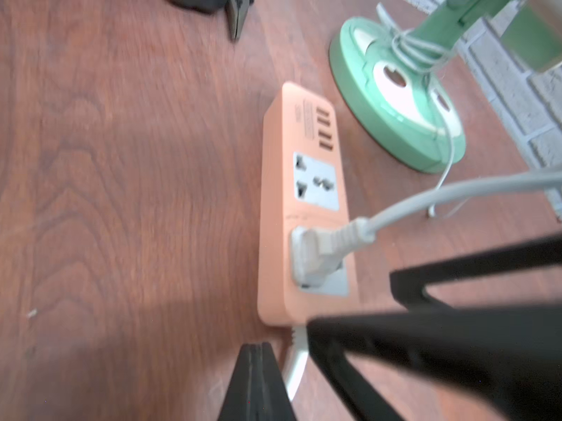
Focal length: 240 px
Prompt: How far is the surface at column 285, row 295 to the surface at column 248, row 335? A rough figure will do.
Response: 4cm

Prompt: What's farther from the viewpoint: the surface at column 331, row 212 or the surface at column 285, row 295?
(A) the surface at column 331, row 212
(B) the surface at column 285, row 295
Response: (A)

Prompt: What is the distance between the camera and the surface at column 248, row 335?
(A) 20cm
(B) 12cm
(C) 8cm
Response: (B)

